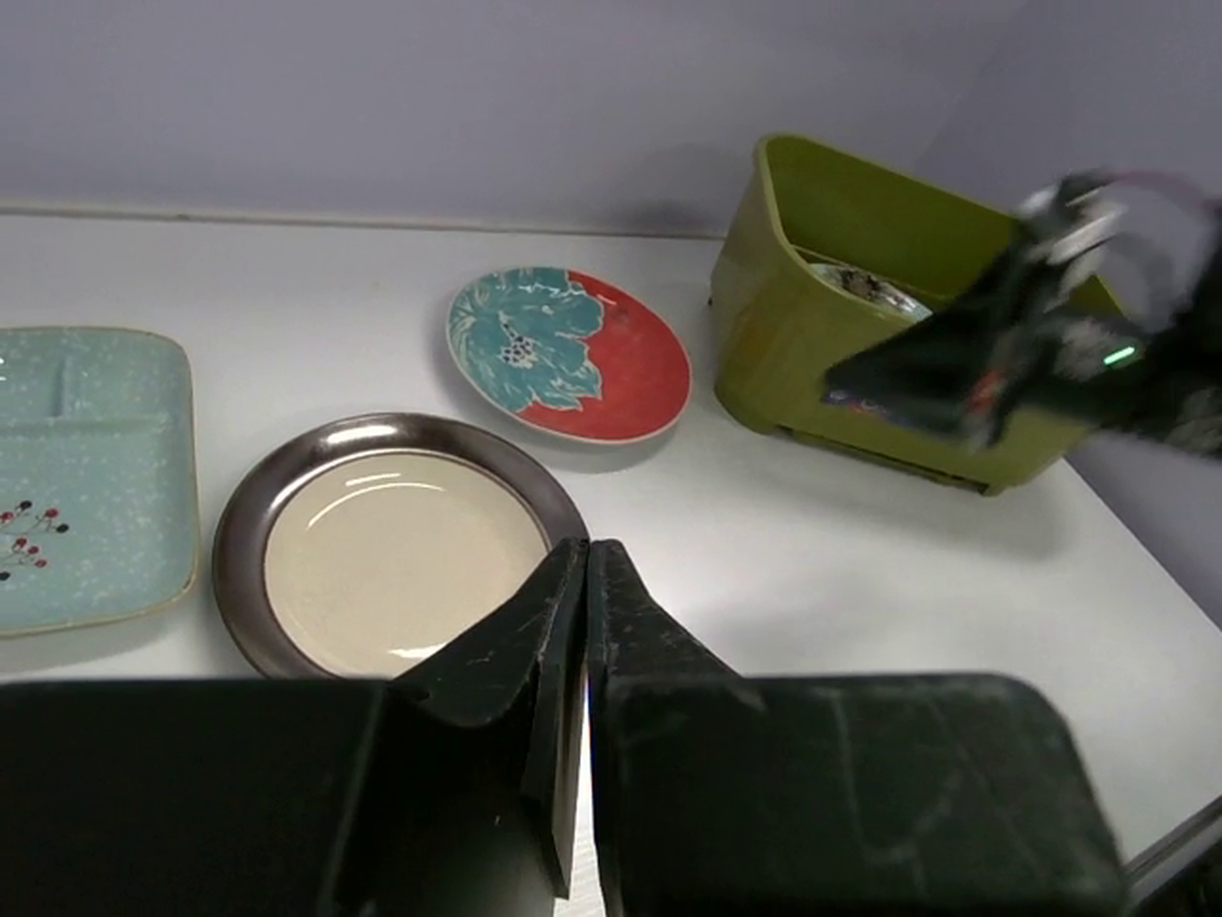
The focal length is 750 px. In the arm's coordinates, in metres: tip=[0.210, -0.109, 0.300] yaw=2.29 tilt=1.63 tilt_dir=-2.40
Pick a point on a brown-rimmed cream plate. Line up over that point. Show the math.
Brown-rimmed cream plate: at (384, 530)
Spot straight below the gripper: (413, 894)
Gap right in the image ≈ -0.055 m
Gap up in the image ≈ 0.203 m
Image right, in the arm's axes = (cos(yaw), sin(yaw)) = (cos(2.29), sin(2.29)) = (-0.659, 0.752)
Image up, in the arm's axes = (-sin(yaw), cos(yaw)) = (-0.752, -0.659)
Move = gap right × image right + gap up × image up = -0.055 × (-0.659, 0.752) + 0.203 × (-0.752, -0.659) = (-0.116, -0.175) m
New position = tip + move = (0.210, -0.109) + (-0.116, -0.175) = (0.094, -0.284) m
Distance to move = √((-0.116)² + (-0.175)²) = 0.210 m
Lined up before moving (within 0.02 m)? 0.210 ≥ 0.02, so no
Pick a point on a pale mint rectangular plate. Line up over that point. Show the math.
Pale mint rectangular plate: at (100, 501)
Spot straight below the gripper: (413, 894)
Gap right in the image ≈ -0.211 m
Gap up in the image ≈ 0.182 m
Image right, in the arm's axes = (cos(yaw), sin(yaw)) = (cos(2.29), sin(2.29)) = (-0.659, 0.752)
Image up, in the arm's axes = (-sin(yaw), cos(yaw)) = (-0.752, -0.659)
Move = gap right × image right + gap up × image up = -0.211 × (-0.659, 0.752) + 0.182 × (-0.752, -0.659) = (0.002, -0.279) m
New position = tip + move = (0.210, -0.109) + (0.002, -0.279) = (0.212, -0.388) m
Distance to move = √(0.002² + (-0.279)²) = 0.279 m
Lined up before moving (within 0.02 m)? 0.279 ≥ 0.02, so no
